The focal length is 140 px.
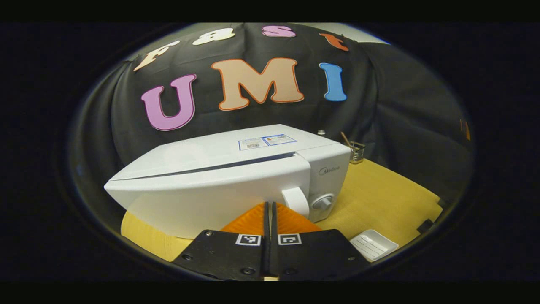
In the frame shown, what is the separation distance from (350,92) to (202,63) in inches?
27.34

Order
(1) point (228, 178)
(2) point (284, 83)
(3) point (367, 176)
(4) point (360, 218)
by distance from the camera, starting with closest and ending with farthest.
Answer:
(1) point (228, 178), (4) point (360, 218), (3) point (367, 176), (2) point (284, 83)

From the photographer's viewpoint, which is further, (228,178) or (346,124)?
(346,124)

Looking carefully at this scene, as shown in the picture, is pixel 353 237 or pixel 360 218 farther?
pixel 360 218

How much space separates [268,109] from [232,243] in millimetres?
518

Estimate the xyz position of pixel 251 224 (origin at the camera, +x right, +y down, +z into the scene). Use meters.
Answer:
(-0.015, 0.064, 0.094)

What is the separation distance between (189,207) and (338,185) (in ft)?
0.693

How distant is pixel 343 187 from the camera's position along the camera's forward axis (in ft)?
1.215

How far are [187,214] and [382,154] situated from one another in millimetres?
889

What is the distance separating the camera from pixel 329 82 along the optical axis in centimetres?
50.3

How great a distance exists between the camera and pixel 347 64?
44.4 centimetres

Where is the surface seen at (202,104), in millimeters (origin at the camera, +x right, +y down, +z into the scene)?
(-254, -212, 432)

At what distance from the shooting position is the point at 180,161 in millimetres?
162

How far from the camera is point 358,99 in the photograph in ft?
1.727

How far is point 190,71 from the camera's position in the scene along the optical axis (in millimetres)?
356

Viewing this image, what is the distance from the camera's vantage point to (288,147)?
6.78 inches

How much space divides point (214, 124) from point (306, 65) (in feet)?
1.624

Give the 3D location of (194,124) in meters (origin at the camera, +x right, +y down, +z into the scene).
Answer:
(-0.297, -0.132, 0.457)

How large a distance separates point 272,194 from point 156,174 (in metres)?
0.154

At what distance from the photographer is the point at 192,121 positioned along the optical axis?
44.9 centimetres

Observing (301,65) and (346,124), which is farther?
(346,124)

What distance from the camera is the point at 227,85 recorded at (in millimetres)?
424

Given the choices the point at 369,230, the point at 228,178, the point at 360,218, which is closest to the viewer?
the point at 228,178
